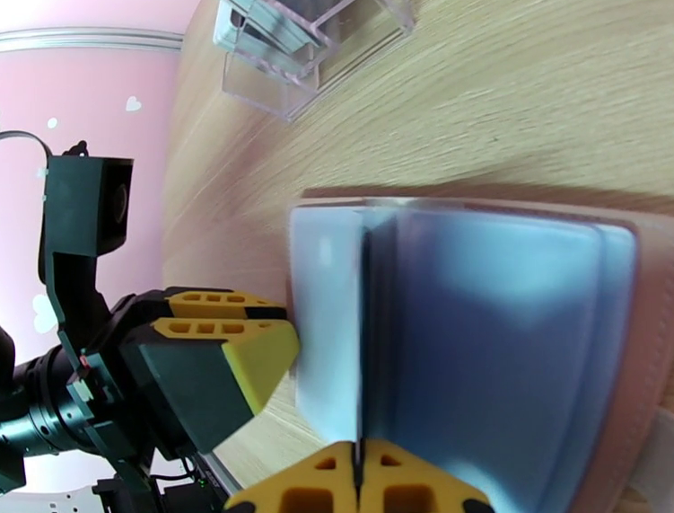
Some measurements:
Q: Tell me the distance from the camera to point (x=190, y=436). In inches, please. Answer in JSON.
A: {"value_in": 5.5}
Q: i need the depth for the pink cover located at (x=656, y=346)
In inches, please. Answer in JSON.
A: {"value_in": 2.2}
Q: the depth at the blue card located at (x=485, y=346) (inches)? Answer in JSON.
A: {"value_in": 3.5}
Q: Could you work out the distance between the pink cover located at (x=656, y=346) and point (x=190, y=436) (inches)? Answer in JSON.
A: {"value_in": 6.6}
Q: Need depth of point (x=318, y=421) from the camera. In inches, please. Answer in JSON.
A: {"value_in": 6.2}
Q: Based on this photo, what's the distance between point (x=477, y=434) and the blue card located at (x=485, y=346) (inches)? Answer in JSON.
A: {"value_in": 1.0}
Q: Determine the distance from point (x=616, y=432) to point (x=318, y=421). In inches, please. Answer in JSON.
A: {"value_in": 5.0}
